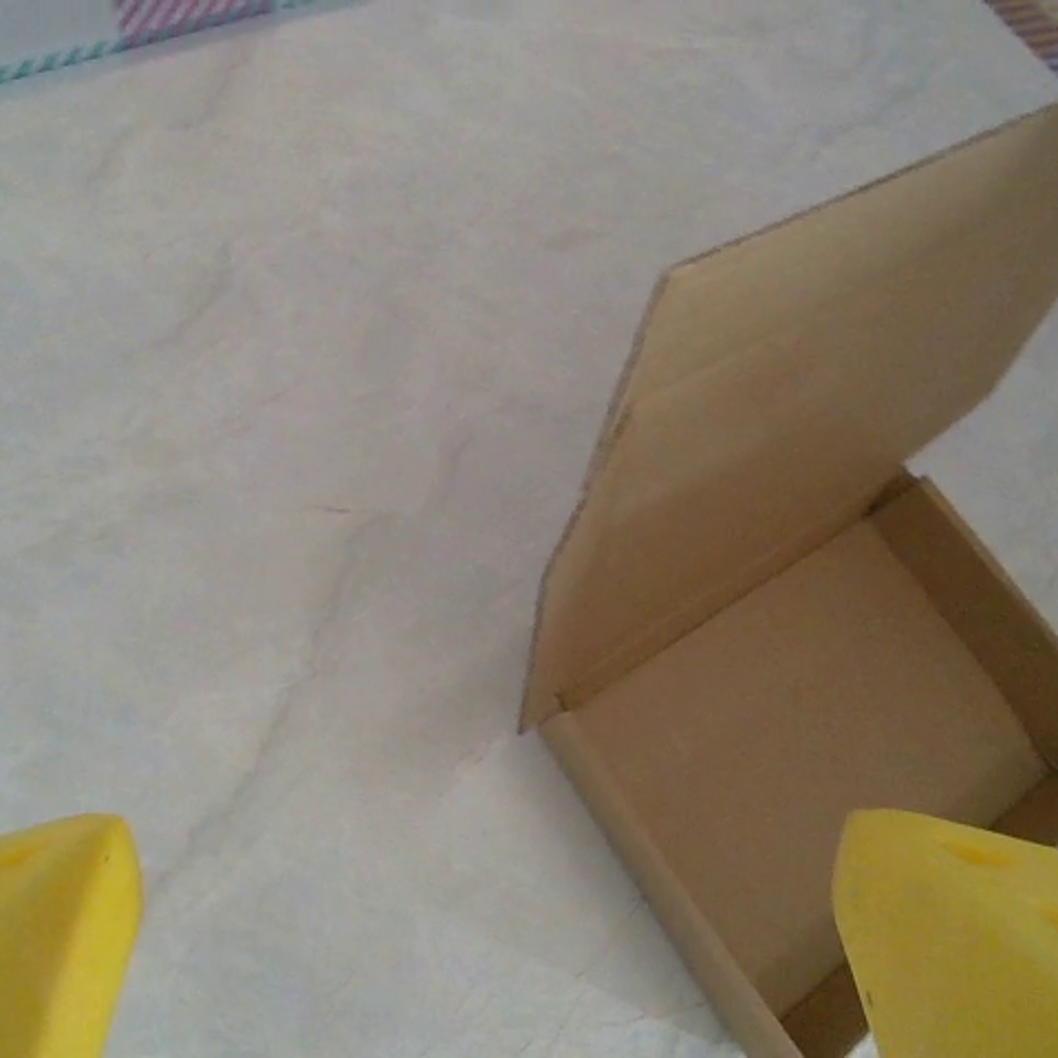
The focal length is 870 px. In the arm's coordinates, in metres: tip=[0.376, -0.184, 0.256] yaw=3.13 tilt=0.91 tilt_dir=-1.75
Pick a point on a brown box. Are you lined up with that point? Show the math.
Brown box: pixel (783, 644)
Going straight down, the gripper lands at: (341, 910)
Offset right in the picture ≈ 0.184 m
Offset up in the picture ≈ 0.106 m
Picture right, in the arm's axes = (cos(yaw), sin(yaw)) = (cos(3.13), sin(3.13)) = (-1.000, 0.012)
Picture up, in the arm's axes = (-sin(yaw), cos(yaw)) = (-0.012, -1.000)
Move = offset right × picture right + offset up × picture up = 0.184 × (-1.000, 0.012) + 0.106 × (-0.012, -1.000) = (-0.185, -0.104) m
Goal = tip + move = (0.376, -0.184) + (-0.185, -0.104) = (0.191, -0.288) m
Distance to move = √((-0.185)² + (-0.104)²) = 0.212 m
Lined up (within 0.02 m)? 0.212 ≥ 0.02, so no
